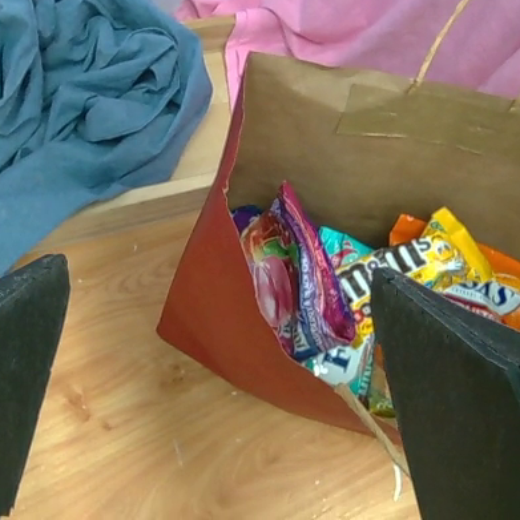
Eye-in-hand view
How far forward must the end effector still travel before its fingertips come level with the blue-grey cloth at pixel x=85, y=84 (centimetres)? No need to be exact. 35cm or so.
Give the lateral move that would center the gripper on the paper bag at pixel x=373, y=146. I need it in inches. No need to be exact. For the paper bag at pixel x=373, y=146: 4in right.
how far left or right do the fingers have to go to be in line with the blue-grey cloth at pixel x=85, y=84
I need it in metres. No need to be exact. Approximately 0.14m left.
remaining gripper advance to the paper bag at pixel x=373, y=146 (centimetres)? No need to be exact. 20cm in the pointing direction.
